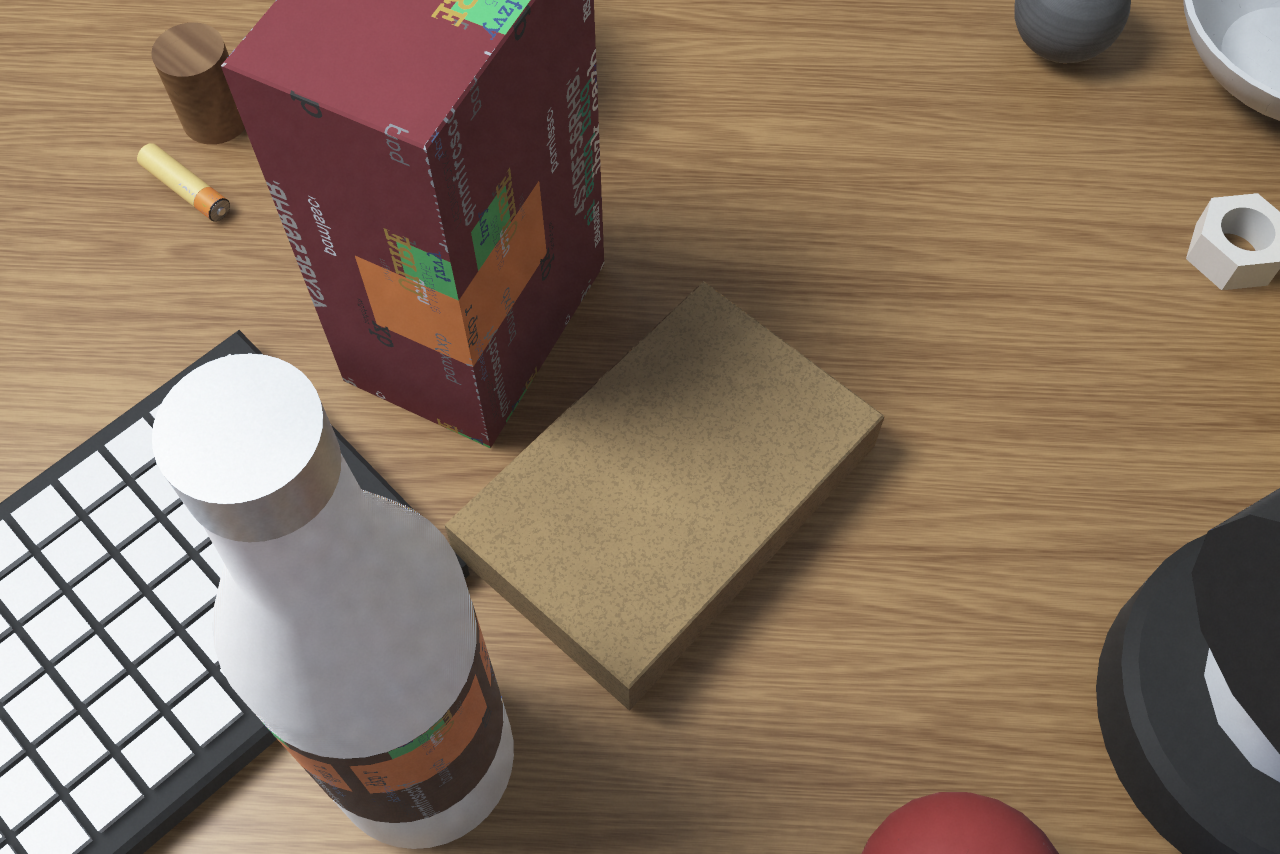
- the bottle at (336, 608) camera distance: 11.1 inches.
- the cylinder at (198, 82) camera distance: 20.9 inches.
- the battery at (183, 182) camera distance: 21.3 inches.
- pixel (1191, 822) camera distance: 16.1 inches.
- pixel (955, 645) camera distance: 18.2 inches.
